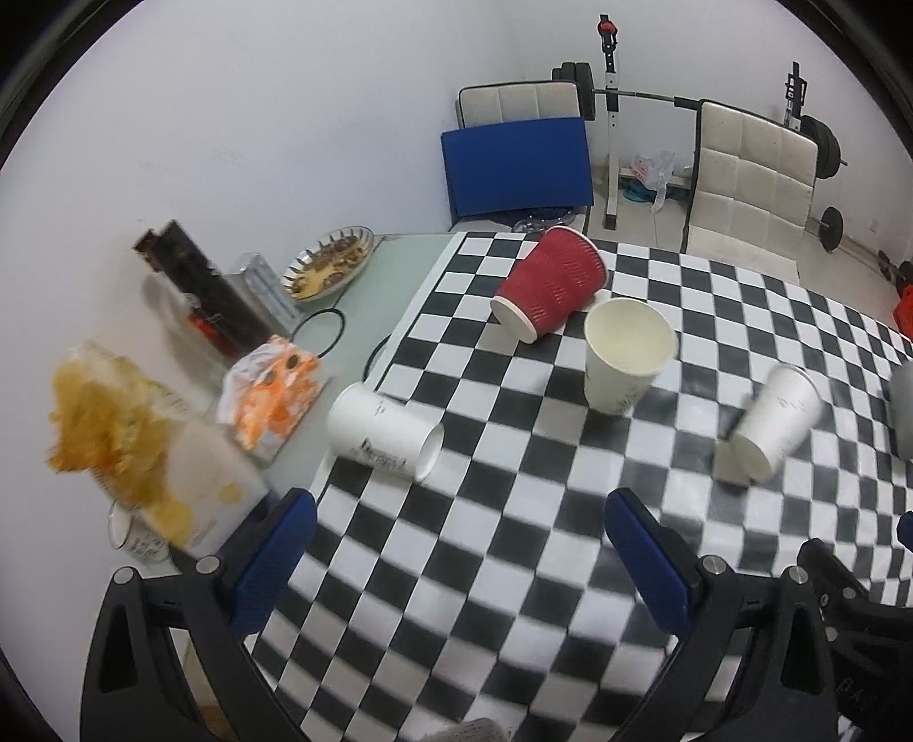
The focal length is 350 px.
If the picture were rotated 90 degrees to the right, would the cream cup at [625, 354] sit above or below the white cup at [385, 430]?
Below.
If the arm must grab whichever item is horizontally nearer the right edge of the image, which does it take, the orange snack packet at [274, 388] or the red ribbed cup at [550, 282]?
The red ribbed cup.
Suppose I mirror this picture across its vertical axis. Would the dark box at [200, 285] then appear on the left or right?
Right.
Which should a helper touch first if told to work through the objects from left to right in this photo, the cream cup at [625, 354] or the white cup at [385, 430]?
The white cup.
Is the orange snack packet at [274, 388] lost if only the left half of the frame is kept?
No.
